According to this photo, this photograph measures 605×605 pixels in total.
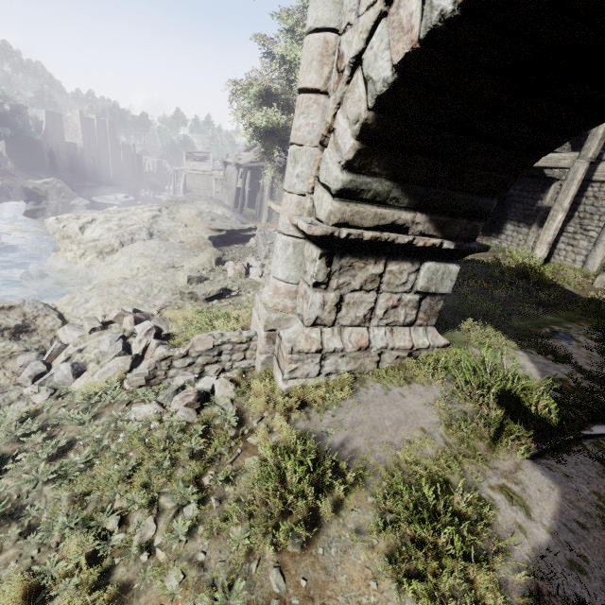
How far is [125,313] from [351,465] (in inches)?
254

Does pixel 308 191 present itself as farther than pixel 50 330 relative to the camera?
No

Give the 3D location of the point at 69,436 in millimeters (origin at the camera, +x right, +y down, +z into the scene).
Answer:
(-3325, 1909, 4316)

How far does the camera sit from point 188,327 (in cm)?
707

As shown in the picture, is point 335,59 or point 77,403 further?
point 77,403

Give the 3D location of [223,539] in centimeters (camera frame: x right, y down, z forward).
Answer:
(-76, 228, 291)

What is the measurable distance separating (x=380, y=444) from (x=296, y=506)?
1.31 meters

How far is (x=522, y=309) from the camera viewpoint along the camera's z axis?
785 centimetres

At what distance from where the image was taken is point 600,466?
335 cm

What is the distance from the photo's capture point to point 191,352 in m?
5.04

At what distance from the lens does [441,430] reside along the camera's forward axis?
389 cm

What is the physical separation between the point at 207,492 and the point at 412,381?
323cm

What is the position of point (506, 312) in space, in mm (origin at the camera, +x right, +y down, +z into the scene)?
(5209, 254, 7734)

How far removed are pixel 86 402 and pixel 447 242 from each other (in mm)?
6218

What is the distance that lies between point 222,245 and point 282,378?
12.8 m

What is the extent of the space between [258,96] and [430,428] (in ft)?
61.3

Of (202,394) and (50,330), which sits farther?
(50,330)

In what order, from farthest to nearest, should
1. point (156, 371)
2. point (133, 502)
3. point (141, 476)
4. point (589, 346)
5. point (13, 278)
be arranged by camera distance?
point (13, 278) > point (589, 346) > point (156, 371) > point (141, 476) > point (133, 502)

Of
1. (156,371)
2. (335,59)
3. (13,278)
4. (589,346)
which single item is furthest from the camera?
(13,278)

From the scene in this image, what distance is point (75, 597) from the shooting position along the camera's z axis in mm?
2525

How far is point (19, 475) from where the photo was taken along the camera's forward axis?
3.73 metres

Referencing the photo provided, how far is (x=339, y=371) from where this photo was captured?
4.93 metres

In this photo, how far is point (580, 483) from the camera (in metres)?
3.19
